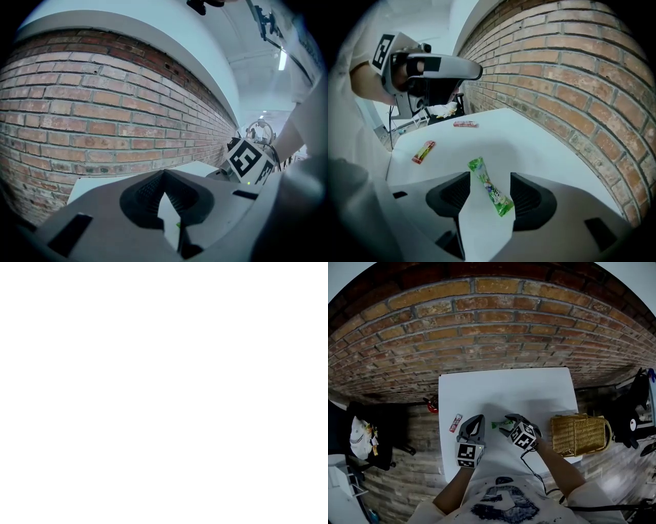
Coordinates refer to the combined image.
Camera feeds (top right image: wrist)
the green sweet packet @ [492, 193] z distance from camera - 12 centimetres
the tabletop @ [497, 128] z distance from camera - 29 centimetres
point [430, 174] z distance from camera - 15 centimetres
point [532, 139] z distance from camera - 24 centimetres
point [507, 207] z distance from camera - 11 centimetres
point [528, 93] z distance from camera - 30 centimetres
